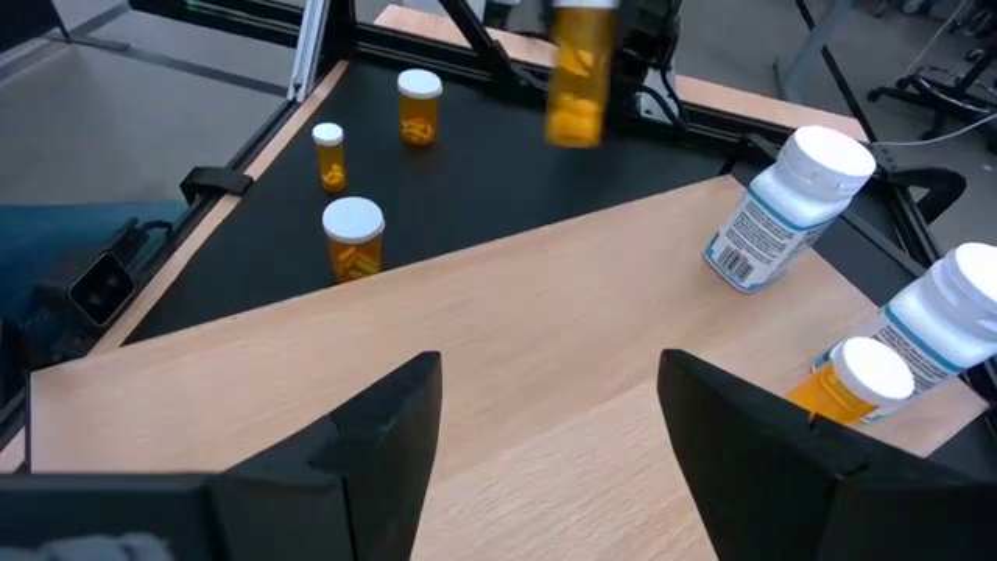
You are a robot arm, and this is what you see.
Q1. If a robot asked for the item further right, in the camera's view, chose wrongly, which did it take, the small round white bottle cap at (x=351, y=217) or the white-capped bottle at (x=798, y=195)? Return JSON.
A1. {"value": "the small round white bottle cap"}

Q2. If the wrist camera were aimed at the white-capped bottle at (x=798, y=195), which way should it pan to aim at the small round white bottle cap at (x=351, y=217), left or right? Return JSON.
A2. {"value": "left"}

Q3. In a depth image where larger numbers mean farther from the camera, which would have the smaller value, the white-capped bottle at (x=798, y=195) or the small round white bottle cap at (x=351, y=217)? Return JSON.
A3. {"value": "the white-capped bottle"}

